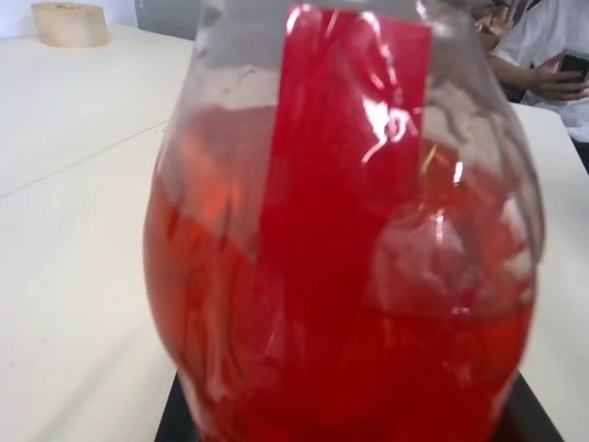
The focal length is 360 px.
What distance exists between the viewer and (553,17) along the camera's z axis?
3.227 feet

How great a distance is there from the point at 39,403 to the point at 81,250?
0.283 ft

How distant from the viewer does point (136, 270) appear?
0.627ft

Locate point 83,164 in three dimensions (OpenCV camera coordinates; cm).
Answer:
(-16.0, -4.4, 27.3)

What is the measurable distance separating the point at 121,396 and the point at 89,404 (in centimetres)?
1.1

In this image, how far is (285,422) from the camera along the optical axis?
82 millimetres

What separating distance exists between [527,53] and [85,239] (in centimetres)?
120.3

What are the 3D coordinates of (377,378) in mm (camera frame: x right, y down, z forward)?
(20, 38, 88)

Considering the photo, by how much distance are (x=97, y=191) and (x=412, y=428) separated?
0.240 meters

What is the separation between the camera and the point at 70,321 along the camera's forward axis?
0.535 feet

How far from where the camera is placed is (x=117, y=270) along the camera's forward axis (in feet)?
0.624

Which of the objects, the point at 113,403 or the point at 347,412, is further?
the point at 113,403

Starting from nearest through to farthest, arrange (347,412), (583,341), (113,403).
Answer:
(347,412)
(113,403)
(583,341)

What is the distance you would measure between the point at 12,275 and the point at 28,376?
6.2 cm

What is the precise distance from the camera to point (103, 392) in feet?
0.462

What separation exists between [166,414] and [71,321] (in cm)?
12.5

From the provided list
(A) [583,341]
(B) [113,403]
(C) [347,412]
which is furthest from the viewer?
(A) [583,341]

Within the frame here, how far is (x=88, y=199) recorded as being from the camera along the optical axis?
23.8cm

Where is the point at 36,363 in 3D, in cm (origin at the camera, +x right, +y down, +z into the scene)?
(-10.6, 5.8, 14.7)

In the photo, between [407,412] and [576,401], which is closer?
[407,412]

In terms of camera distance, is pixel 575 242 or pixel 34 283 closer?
pixel 34 283

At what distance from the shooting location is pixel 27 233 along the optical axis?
20.6cm

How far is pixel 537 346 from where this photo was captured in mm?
184
